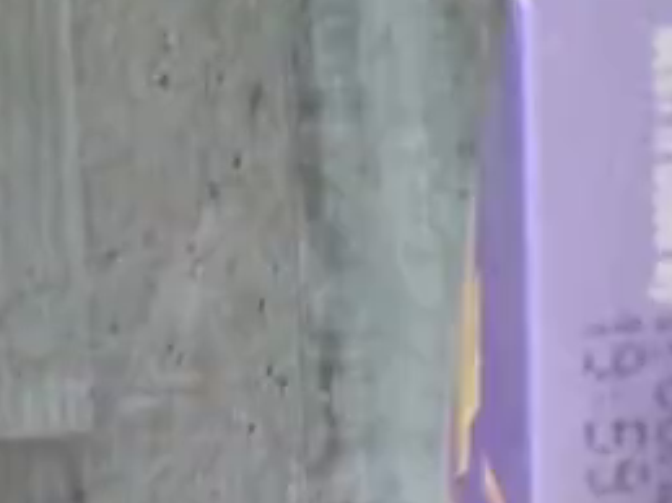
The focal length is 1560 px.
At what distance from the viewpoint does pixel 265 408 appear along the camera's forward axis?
1.359 ft

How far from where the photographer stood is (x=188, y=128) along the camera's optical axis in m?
0.419

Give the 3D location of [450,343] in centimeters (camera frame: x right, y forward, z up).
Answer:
(3.0, 41.5, -2.4)

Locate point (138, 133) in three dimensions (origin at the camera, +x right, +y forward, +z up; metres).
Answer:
(-0.052, 0.419, 0.031)

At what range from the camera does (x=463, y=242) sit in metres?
0.416

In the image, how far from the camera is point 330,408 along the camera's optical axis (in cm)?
41.4

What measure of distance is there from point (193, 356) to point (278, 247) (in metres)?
0.037

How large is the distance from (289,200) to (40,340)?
0.076 meters

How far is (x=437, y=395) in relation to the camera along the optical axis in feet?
1.357

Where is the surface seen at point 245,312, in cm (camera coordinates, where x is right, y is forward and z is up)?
(-2.4, 41.6, -1.6)

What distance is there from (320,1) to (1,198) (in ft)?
0.326

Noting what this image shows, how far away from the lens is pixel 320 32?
42.0 centimetres

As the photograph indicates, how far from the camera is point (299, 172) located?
1.371ft

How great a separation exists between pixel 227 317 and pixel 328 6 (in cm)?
8.7

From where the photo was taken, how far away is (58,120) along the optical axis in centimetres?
42.0

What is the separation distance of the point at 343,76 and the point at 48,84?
78mm

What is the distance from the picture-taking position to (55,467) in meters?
0.414

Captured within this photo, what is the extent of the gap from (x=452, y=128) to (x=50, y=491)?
5.67 inches
